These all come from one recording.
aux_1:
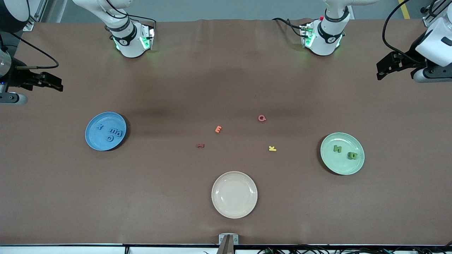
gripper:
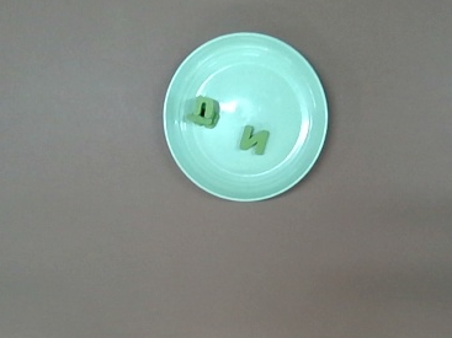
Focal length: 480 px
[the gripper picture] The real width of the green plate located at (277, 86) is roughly 8 in.
